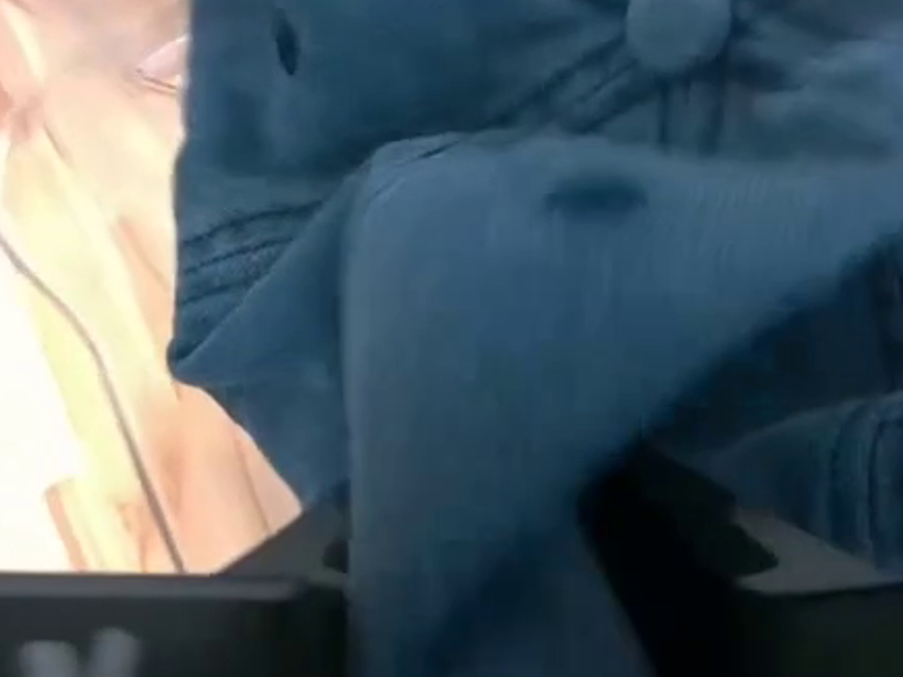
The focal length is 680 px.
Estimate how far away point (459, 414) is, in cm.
7.0
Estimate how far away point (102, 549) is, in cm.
26.5
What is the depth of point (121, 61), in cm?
30.8
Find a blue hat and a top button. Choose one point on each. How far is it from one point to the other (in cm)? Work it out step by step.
Blue hat: at (540, 277), depth ≈ 7.3 cm
Top button: at (679, 13), depth ≈ 10.2 cm
Gap in the image plane ≈ 4.9 cm
Depth gap = 10.2 − 7.3 = 2.9 cm
Straight-line distance = √(gap in the image plane² + depth gap²) = √(4.9² + 2.9²) = 5.7 cm
